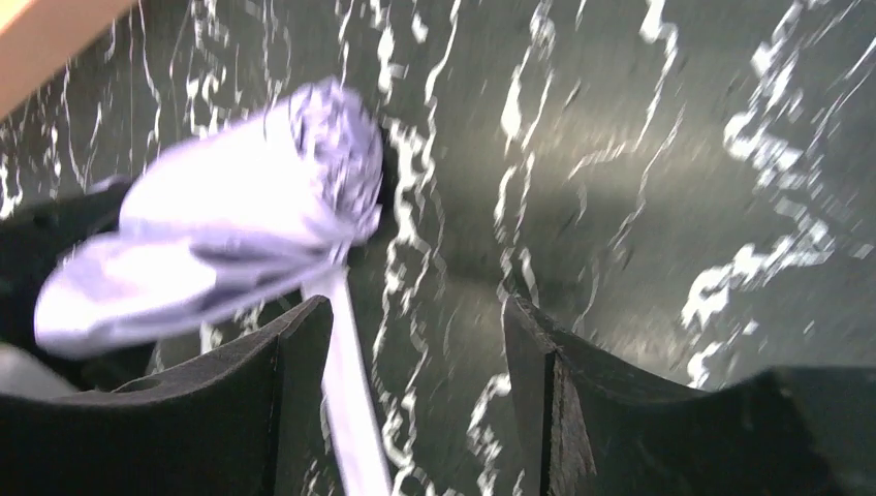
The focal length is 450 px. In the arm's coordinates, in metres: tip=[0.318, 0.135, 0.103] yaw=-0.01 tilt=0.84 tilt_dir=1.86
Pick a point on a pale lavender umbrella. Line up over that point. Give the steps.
Pale lavender umbrella: at (250, 207)
Going straight down, the gripper lands at: (475, 271)
Error right in the image ≈ -0.082 m
Error up in the image ≈ 0.033 m
Image right, in the arm's axes = (cos(yaw), sin(yaw)) = (cos(-0.01), sin(-0.01)) = (1.000, -0.010)
Image up, in the arm's axes = (-sin(yaw), cos(yaw)) = (0.010, 1.000)
Move = error right · image right + error up · image up = -0.082 · (1.000, -0.010) + 0.033 · (0.010, 1.000) = (-0.082, 0.034) m
Goal = tip + move = (0.318, 0.135) + (-0.082, 0.034) = (0.236, 0.169) m
Distance to move = √((-0.082)² + 0.034²) = 0.089 m
Already lined up (within 0.02 m)? 0.089 ≥ 0.02, so no
